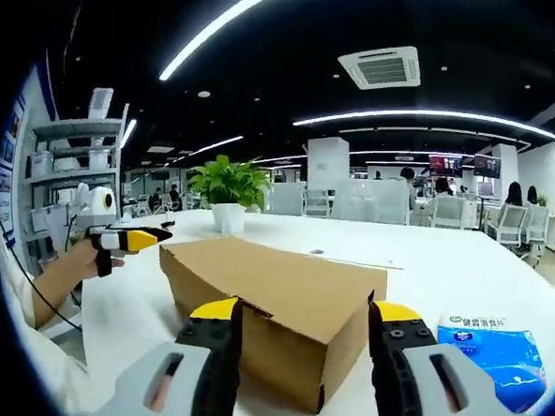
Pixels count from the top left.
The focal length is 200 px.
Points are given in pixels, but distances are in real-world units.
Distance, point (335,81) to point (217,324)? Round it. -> 3.20 meters.
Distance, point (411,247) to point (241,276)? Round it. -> 0.58 meters.
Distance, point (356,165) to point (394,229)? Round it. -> 5.04 meters.
